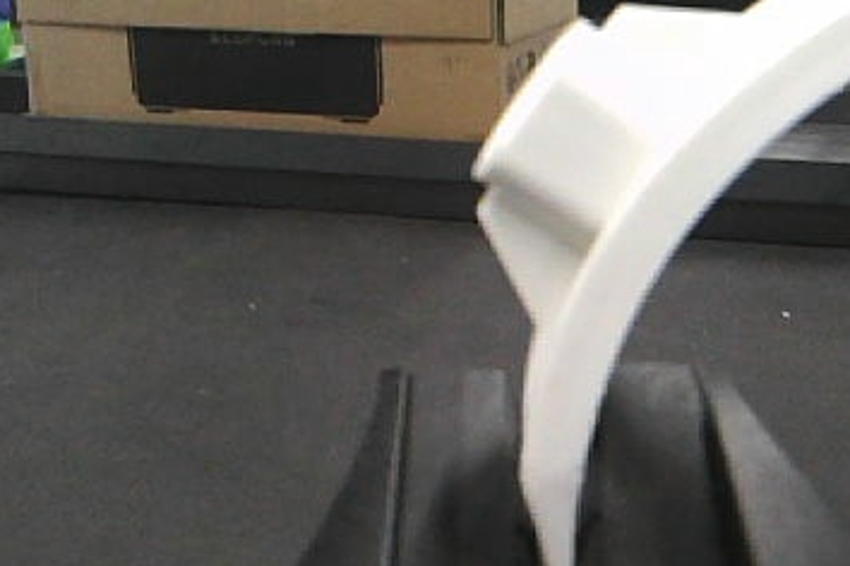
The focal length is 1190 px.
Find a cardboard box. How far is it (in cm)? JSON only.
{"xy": [322, 5], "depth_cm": 99.9}
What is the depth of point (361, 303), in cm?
89.1
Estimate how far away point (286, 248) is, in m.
0.98
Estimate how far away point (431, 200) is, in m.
1.02
